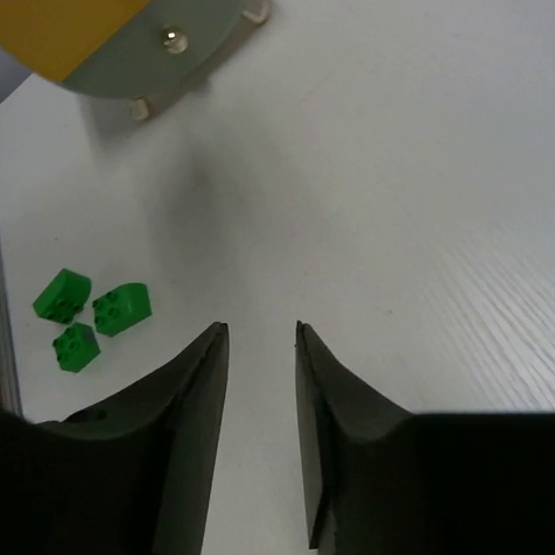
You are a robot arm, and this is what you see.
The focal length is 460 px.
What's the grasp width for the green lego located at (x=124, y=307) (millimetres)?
34
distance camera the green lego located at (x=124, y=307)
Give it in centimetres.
39.0
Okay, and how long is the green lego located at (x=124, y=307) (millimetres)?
52
